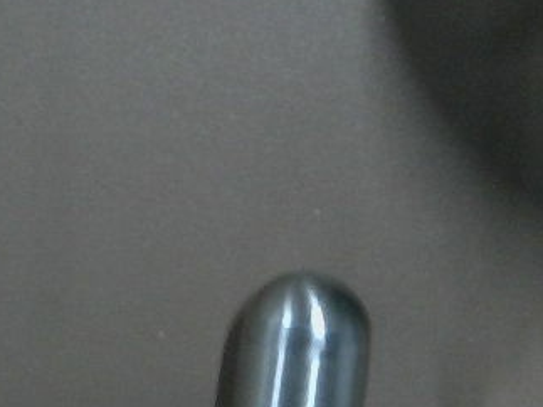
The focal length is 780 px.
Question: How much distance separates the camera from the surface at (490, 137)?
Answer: 16.8 cm.

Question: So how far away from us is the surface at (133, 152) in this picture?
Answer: 15.8 cm.

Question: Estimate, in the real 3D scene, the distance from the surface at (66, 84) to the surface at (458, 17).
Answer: 8.3 cm.

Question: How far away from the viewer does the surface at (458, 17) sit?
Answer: 16.4 cm.

